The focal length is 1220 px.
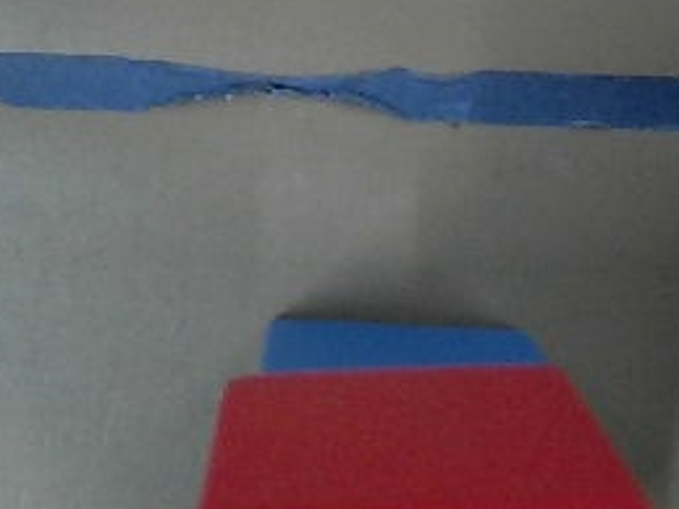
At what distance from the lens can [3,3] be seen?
0.22m

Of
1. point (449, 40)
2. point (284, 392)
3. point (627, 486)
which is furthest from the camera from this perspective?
point (449, 40)

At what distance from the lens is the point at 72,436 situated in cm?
23.4

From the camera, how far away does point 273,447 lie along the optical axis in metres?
0.15

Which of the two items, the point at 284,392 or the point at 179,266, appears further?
the point at 179,266

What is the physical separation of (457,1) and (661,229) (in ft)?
0.19

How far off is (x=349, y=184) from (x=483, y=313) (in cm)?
3.5

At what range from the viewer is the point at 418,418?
0.16 meters

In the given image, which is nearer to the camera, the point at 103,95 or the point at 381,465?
the point at 381,465

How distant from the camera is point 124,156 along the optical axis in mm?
223

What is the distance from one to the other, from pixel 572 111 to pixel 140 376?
9.4 centimetres

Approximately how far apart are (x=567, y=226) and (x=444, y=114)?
1.23 inches

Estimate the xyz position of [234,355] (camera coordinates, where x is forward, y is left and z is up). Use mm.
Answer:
(231, 20, -19)

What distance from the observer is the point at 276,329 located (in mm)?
226

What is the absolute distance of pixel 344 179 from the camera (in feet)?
0.73

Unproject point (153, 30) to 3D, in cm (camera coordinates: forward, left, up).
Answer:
(21.7, 3.4, 4.0)

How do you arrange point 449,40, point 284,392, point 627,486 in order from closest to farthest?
1. point 627,486
2. point 284,392
3. point 449,40

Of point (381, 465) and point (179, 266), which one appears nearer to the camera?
point (381, 465)

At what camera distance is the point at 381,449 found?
0.481 feet

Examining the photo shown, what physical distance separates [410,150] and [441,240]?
0.058 feet

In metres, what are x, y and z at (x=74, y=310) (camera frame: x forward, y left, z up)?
(0.229, 0.049, -0.010)

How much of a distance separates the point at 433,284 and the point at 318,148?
33 mm

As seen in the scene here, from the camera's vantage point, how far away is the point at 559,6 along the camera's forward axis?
0.714 feet
